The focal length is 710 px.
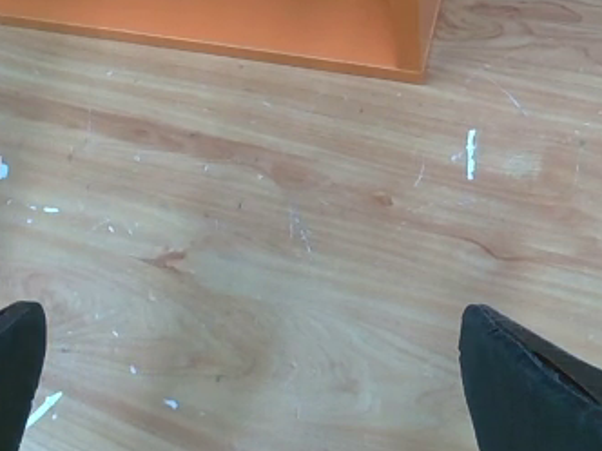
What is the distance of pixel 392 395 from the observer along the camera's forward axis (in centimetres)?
31.7

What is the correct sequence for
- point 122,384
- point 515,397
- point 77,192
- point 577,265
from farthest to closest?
point 77,192, point 122,384, point 577,265, point 515,397

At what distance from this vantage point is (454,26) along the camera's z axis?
0.364m

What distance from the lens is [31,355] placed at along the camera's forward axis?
5.67 inches

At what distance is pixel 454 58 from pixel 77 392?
251mm

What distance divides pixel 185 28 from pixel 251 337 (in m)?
0.171

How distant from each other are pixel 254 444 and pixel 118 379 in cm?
7.5

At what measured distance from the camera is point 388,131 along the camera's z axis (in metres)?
0.354

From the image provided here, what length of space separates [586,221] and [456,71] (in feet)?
0.319

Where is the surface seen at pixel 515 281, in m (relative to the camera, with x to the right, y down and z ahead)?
(0.097, 0.026, 0.322)

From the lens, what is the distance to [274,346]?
333 millimetres

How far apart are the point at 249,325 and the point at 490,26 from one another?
193 mm

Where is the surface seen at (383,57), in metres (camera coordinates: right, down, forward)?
(0.041, -0.084, 0.352)

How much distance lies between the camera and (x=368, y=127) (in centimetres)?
35.6

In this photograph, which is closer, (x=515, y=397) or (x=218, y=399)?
(x=515, y=397)

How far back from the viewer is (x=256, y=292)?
1.121 ft

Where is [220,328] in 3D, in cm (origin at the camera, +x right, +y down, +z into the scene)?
(-3.9, 5.0, 34.0)

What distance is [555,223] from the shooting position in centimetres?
32.6

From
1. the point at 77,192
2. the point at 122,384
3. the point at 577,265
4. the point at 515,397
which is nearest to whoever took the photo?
the point at 515,397

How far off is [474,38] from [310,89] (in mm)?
86

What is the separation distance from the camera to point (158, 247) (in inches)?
14.09

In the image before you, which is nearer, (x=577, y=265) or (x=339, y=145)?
(x=577, y=265)

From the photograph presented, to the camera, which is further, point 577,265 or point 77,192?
point 77,192
